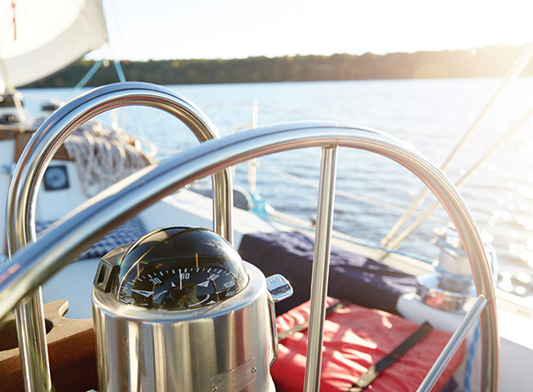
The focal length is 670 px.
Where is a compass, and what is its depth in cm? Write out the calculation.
Pixel: (173, 270)
Opposite edges: (97, 275), (242, 266)
Size in pixels = √((242 − 97)² + (275 − 266)²) = 145 px
True size ≈ 18.9 cm
Distance = focal length × true size ÷ size in pixels = 670 × 18.9 ÷ 145 = 87.3 cm
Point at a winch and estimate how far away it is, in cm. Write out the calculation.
Pixel: (451, 272)
Opposite edges: (437, 308), (485, 235)
Size in pixels = √((485 − 437)² + (308 − 235)²) = 87 px
True size ≈ 18.0 cm
Distance = focal length × true size ÷ size in pixels = 670 × 18.0 ÷ 87 = 138.6 cm
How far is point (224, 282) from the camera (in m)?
0.87
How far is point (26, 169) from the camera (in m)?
0.89
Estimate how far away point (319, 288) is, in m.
0.91
